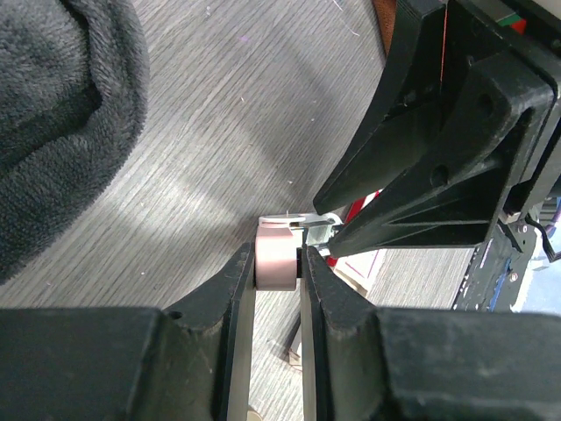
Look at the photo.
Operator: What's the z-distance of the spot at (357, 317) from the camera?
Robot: ~0.074 m
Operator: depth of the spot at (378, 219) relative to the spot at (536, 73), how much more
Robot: ~0.065 m
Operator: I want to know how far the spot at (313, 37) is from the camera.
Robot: ~0.222 m
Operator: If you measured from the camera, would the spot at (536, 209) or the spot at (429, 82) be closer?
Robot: the spot at (429, 82)
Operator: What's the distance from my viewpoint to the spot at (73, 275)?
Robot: ~0.147 m
